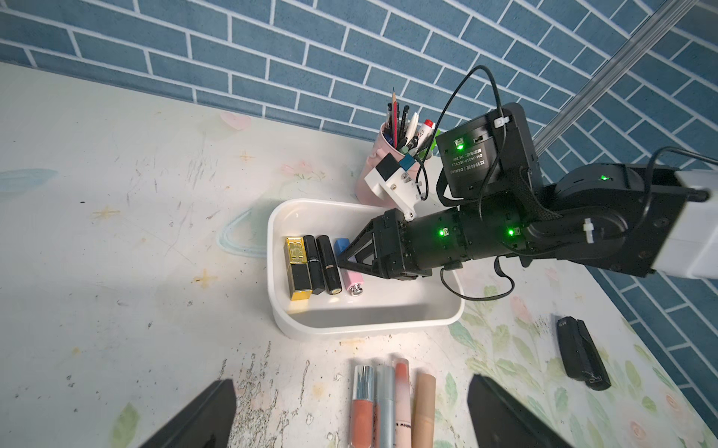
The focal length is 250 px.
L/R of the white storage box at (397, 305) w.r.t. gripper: Right.
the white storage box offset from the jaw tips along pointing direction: 0.218 m.
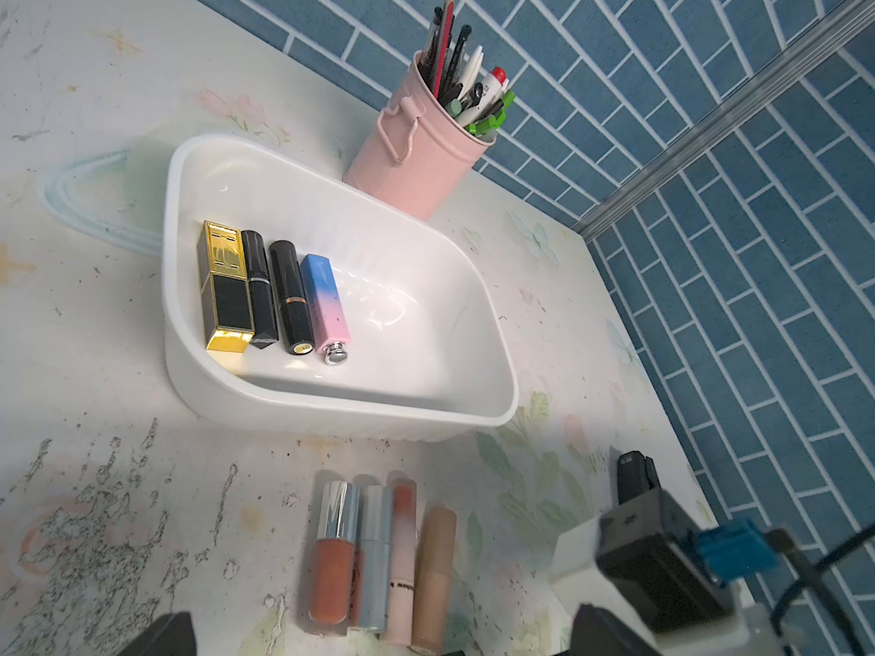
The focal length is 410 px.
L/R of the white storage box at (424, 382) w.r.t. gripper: Right.
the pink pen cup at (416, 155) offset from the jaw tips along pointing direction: 0.327 m.
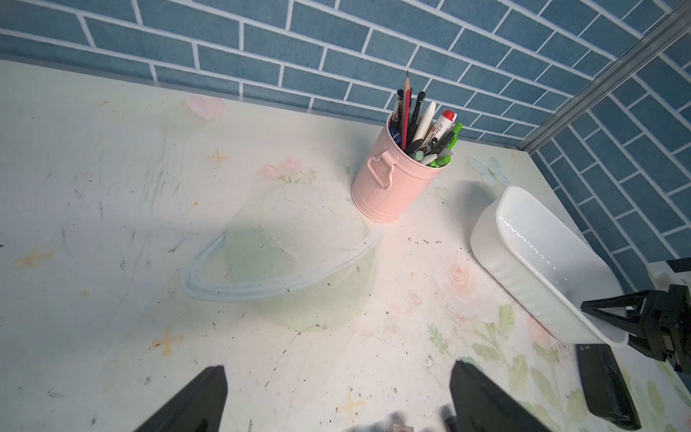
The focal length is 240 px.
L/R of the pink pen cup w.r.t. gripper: Right.
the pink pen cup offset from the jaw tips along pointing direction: 0.234 m.
